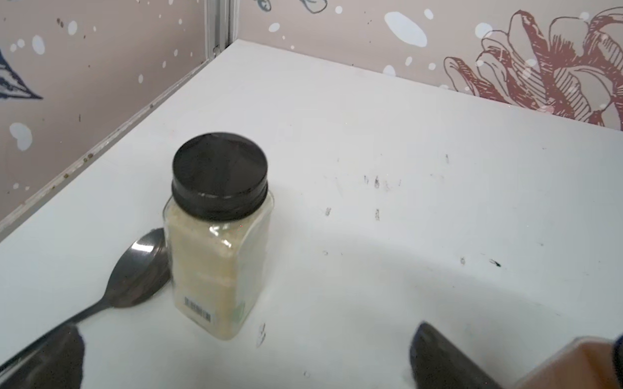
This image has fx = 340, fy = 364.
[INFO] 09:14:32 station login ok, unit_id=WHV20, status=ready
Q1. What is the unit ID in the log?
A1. WHV20

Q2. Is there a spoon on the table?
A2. Yes, there is.

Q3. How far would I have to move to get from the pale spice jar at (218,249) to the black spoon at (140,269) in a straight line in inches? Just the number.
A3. 3.2

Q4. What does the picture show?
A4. A jar with a black lid and pale contents stands next to a spoon on a scuffed white surface, with patterned walls behind and dark gripper tips at the bottom edge.

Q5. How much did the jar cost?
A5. Can't tell from the photo.

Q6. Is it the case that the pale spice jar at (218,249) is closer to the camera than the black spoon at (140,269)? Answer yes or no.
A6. yes

